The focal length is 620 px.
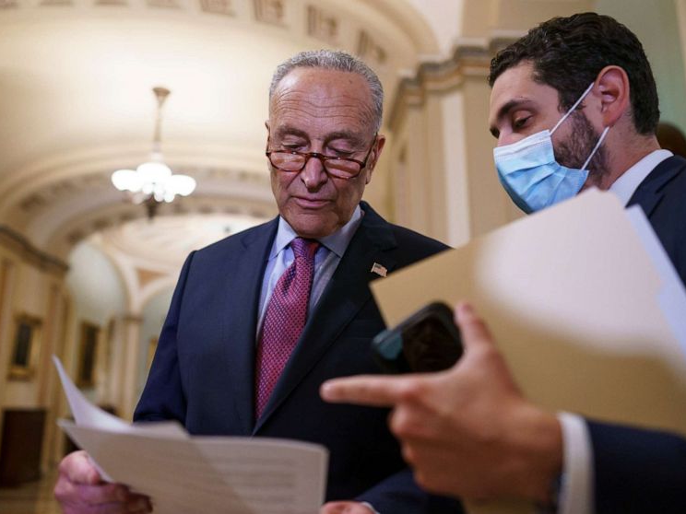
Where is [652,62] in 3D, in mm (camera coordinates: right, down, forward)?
(1419, -896, 2914)

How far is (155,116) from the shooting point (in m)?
8.29

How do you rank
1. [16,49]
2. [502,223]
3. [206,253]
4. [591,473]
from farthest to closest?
[16,49]
[502,223]
[206,253]
[591,473]

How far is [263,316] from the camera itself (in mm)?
1414

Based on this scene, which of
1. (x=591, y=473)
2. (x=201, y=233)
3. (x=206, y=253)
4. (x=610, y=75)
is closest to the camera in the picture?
(x=591, y=473)

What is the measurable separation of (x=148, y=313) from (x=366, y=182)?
17660 millimetres

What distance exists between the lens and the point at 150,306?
18.2 m

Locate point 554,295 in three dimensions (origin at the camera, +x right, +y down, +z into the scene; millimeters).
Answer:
(240, 44, 718)

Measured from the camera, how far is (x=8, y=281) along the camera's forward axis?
9706 millimetres

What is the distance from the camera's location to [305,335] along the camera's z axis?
126 centimetres

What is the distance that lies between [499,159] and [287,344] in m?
0.62

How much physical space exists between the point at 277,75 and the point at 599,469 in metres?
1.23

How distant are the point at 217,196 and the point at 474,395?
34.8 ft

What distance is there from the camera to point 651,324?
0.70 metres

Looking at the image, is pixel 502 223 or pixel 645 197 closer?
pixel 645 197

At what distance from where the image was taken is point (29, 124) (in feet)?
26.9

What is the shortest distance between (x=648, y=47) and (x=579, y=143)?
6.76ft

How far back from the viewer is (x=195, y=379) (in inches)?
53.6

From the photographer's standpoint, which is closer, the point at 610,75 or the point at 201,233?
the point at 610,75

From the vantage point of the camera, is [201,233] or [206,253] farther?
[201,233]

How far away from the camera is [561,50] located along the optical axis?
1.28 meters

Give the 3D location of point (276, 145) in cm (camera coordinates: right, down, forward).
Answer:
(-16, -27, 149)

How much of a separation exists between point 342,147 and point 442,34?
13.3ft
